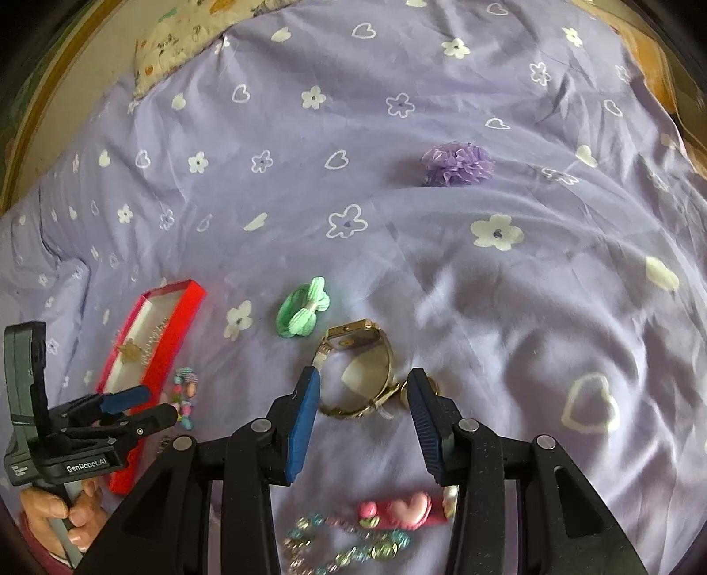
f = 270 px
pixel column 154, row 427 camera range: 143mm
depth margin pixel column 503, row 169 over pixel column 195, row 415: 45mm
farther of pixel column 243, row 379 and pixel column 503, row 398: Pixel column 243, row 379
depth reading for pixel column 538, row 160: 241mm
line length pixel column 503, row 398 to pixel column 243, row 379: 188mm
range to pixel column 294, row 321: 191mm
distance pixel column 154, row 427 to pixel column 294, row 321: 140mm
